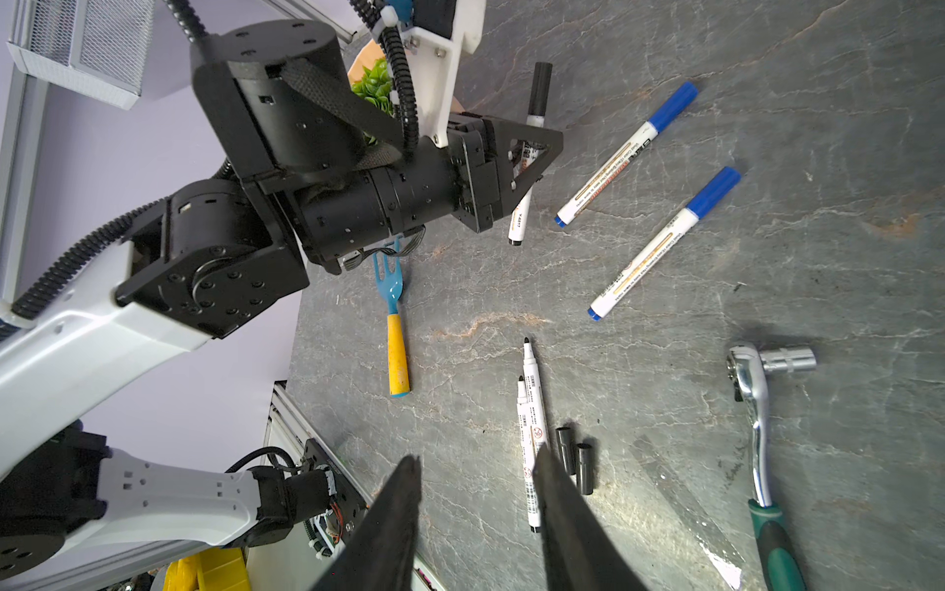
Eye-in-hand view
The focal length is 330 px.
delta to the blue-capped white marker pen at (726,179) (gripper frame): 17.3 cm right, 4.6 cm up and 17.0 cm forward.
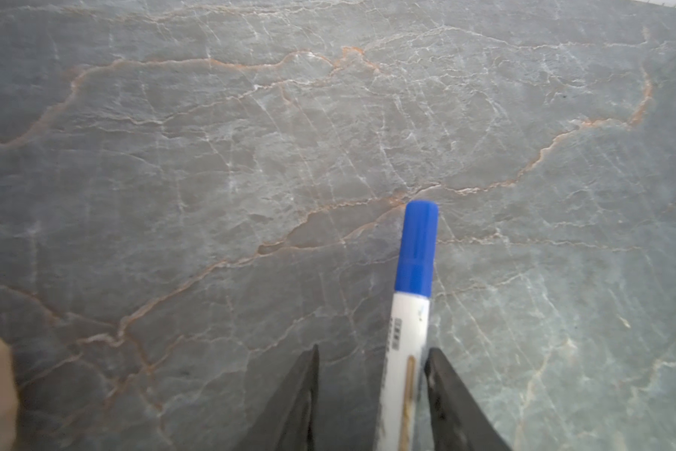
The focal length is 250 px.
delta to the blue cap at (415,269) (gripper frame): 1.9 cm right, 3.2 cm up and 1.3 cm forward.
